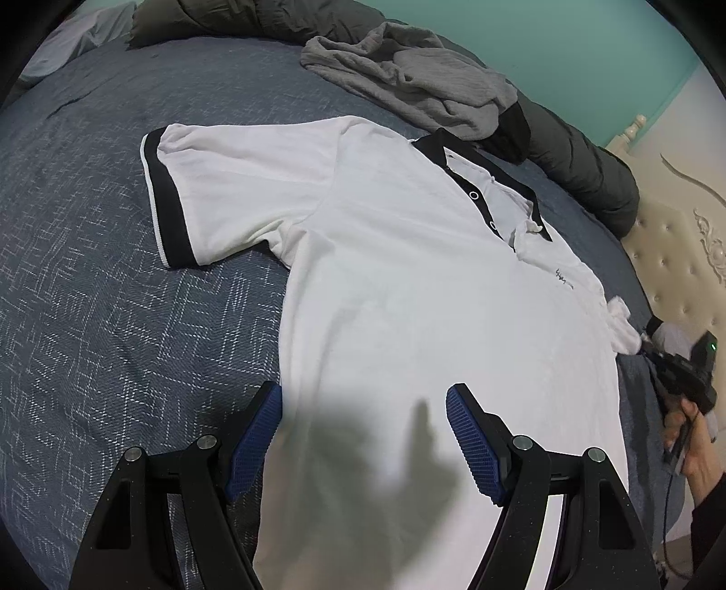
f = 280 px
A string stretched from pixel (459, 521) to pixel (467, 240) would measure 23 centimeters.
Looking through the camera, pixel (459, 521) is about 12 centimeters away.
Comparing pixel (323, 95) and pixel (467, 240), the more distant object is pixel (323, 95).
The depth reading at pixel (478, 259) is 24 centimeters.
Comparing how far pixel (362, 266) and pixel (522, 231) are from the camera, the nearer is pixel (362, 266).
